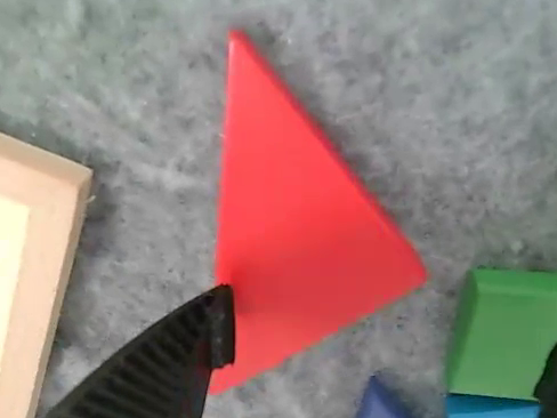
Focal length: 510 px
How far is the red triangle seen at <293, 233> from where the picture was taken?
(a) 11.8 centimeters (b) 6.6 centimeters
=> a
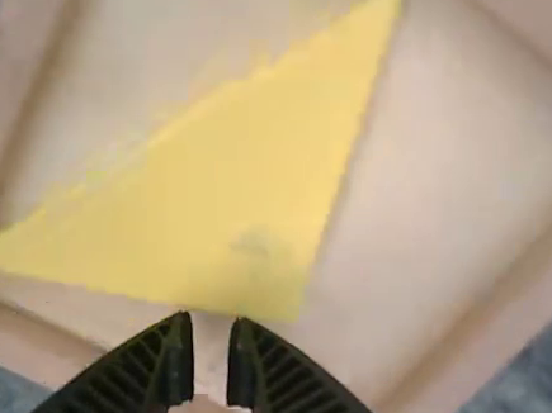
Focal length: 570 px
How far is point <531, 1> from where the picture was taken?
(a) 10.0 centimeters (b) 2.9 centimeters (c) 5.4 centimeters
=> a
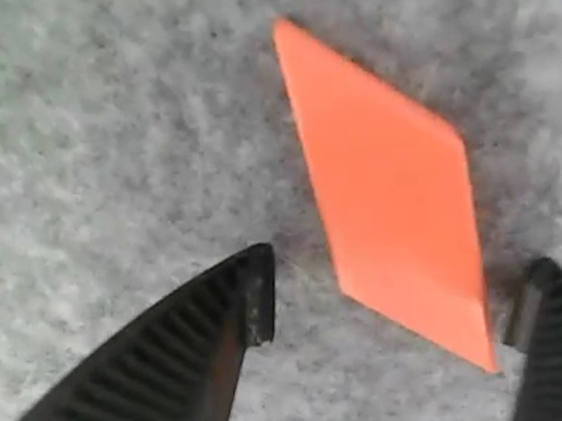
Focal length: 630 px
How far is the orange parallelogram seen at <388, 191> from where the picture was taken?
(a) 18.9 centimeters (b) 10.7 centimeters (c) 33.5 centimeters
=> b
